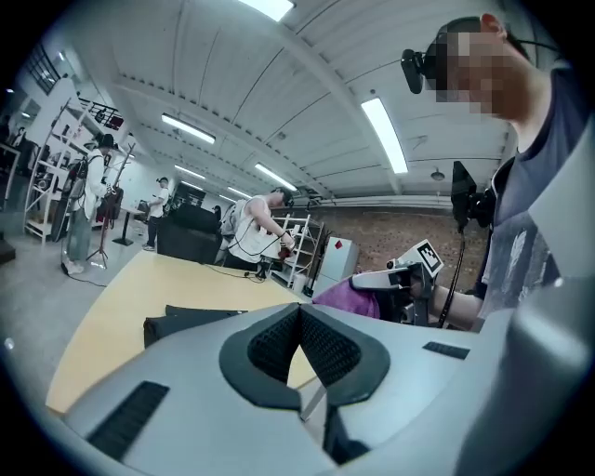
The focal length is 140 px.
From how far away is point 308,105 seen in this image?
58.49 inches

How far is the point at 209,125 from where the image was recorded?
1937 millimetres

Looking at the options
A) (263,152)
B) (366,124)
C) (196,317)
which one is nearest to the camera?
(196,317)

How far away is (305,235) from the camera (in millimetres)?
3810

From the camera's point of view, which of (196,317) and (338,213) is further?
(338,213)

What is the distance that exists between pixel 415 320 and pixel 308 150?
9.559 feet

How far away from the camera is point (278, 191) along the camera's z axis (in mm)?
1400

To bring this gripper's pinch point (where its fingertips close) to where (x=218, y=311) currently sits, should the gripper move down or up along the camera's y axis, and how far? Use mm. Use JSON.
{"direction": "down", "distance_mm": 237}

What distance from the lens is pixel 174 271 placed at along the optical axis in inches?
24.04

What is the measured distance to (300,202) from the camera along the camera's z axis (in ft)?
15.337

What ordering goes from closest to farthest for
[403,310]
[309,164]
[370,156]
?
[403,310] → [370,156] → [309,164]

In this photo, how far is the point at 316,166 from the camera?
2952 millimetres

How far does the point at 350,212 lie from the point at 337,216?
15.52 inches

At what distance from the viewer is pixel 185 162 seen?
13.074ft

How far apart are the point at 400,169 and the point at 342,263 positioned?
1902 mm

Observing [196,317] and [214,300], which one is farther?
[214,300]

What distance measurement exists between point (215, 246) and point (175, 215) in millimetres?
403

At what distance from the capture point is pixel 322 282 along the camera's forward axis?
2.875 metres

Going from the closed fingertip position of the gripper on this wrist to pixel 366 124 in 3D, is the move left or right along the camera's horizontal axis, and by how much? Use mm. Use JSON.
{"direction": "right", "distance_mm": 821}

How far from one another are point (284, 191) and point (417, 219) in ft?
8.808

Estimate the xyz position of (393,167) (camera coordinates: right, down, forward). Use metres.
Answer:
(1.350, -0.963, 1.645)

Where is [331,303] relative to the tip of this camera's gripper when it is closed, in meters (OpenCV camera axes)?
(0.043, 0.050, 0.090)

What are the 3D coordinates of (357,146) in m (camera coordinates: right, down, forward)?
(0.976, -1.473, 1.980)

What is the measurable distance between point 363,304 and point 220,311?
51.2 centimetres

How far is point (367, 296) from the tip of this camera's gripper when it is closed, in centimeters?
14.2

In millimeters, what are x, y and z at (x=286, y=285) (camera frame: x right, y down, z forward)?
(-304, 1372, 3728)

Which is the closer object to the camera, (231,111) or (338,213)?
(231,111)
